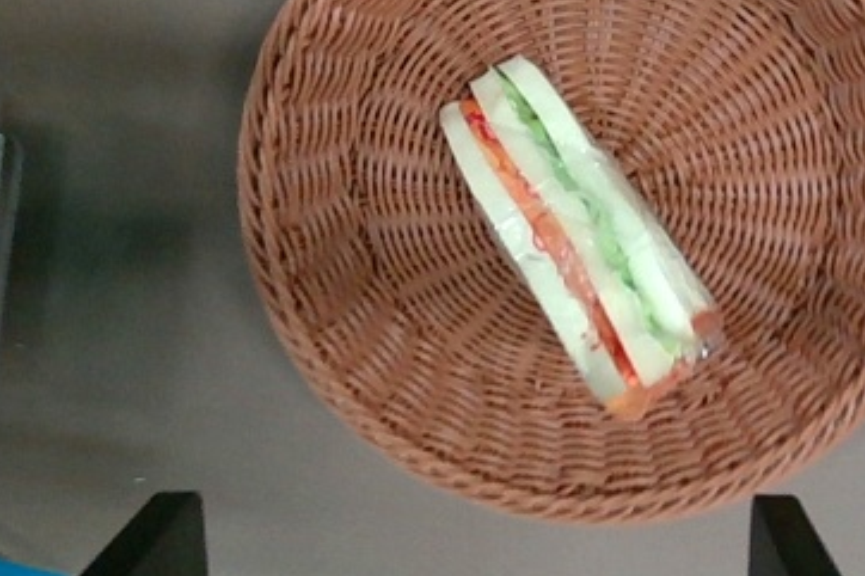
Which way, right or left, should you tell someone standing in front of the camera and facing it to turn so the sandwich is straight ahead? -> left
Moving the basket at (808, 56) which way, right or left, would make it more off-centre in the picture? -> right
